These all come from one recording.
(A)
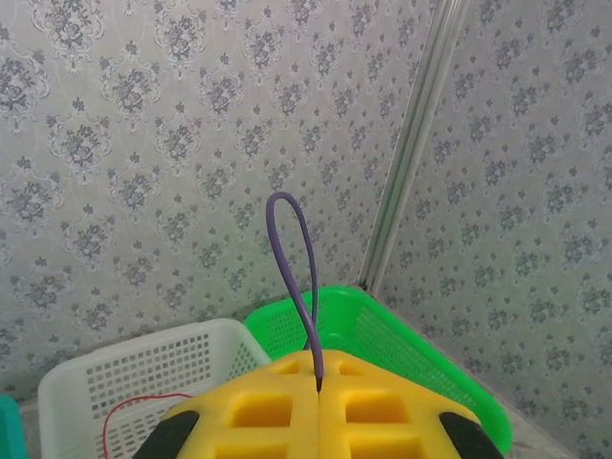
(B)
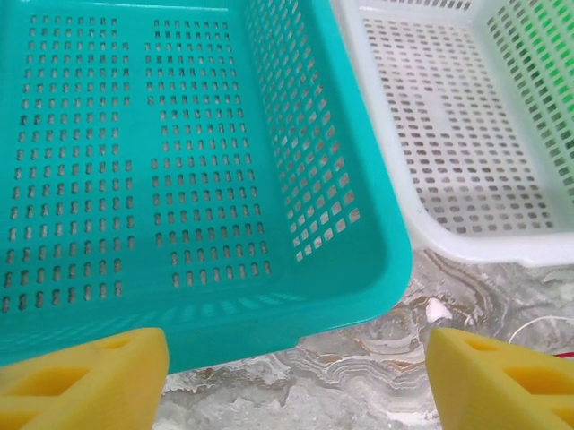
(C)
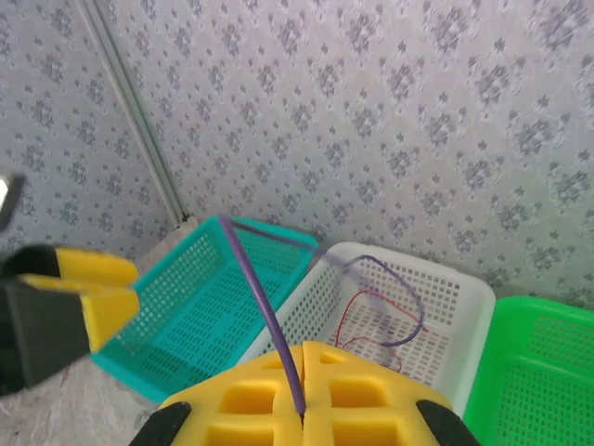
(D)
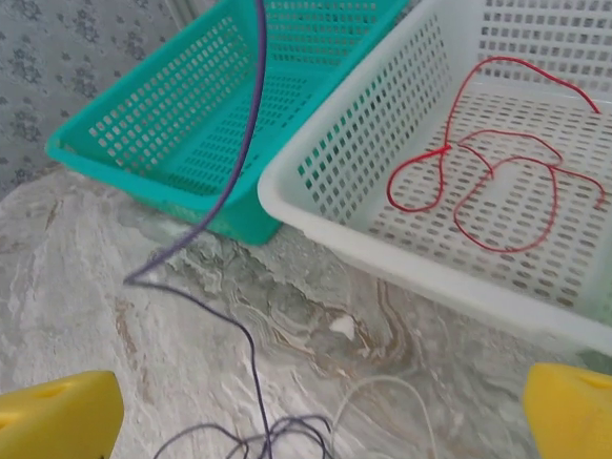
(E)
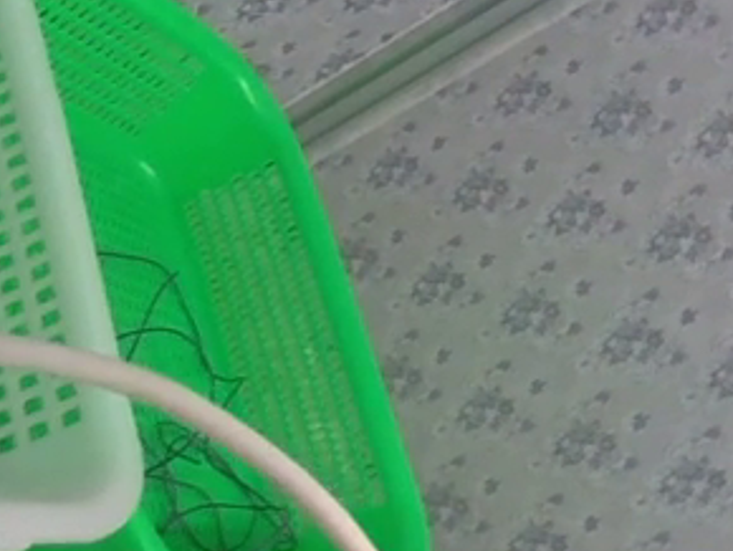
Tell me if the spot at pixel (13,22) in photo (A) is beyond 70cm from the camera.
no
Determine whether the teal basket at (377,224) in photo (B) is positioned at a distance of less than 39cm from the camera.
yes
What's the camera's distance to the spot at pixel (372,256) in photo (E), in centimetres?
87.4cm
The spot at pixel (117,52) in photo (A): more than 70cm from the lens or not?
no
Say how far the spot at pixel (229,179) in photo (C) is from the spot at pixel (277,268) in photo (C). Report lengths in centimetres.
24.2cm
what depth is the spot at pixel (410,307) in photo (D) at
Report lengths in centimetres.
32.0cm
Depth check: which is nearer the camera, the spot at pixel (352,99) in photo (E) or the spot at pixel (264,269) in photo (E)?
the spot at pixel (264,269) in photo (E)
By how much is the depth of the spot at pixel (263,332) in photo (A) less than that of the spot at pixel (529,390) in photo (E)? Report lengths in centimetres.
13.5cm
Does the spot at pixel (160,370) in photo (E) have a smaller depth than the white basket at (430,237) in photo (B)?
no
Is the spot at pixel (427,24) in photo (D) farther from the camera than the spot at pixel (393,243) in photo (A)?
no
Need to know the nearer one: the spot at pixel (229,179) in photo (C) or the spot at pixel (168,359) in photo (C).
the spot at pixel (168,359) in photo (C)
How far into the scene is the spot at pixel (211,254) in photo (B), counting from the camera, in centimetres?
24.7cm
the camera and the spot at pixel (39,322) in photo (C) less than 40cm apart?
yes
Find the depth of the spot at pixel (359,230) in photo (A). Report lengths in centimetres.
86.6cm
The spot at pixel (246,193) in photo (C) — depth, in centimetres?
82.7cm
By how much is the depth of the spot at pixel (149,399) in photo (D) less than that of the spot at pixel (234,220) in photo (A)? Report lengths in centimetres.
30.9cm
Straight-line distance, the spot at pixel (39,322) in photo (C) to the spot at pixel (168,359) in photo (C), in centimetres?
47.0cm
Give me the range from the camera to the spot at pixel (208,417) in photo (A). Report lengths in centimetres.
6.2cm
